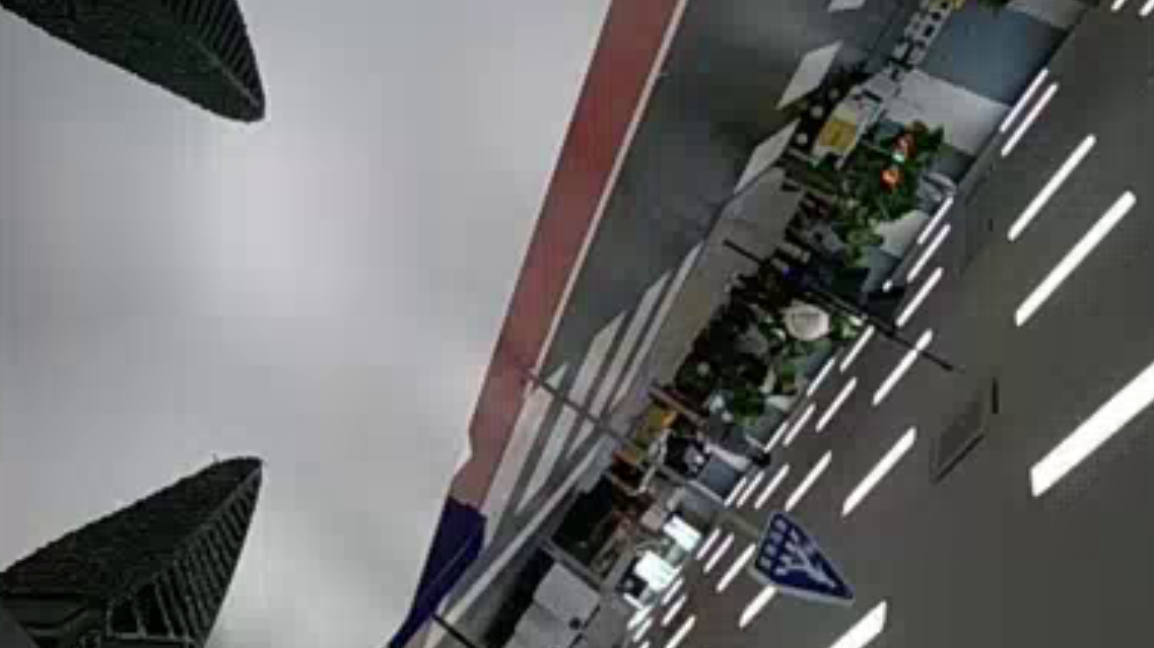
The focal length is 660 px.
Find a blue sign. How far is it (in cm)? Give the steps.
Position in the image: (793, 567)
Opposite edges: (761, 543), (851, 588)
Size in the image = √((851 − 761)² + (588 − 543)²) = 101 px
Real size ≈ 46.4 cm
Distance = focal length × real size / size in the image = 660 × 46.4 / 101 = 303.2 cm
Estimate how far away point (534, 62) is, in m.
0.427
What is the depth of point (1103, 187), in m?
5.671
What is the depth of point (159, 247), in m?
0.260
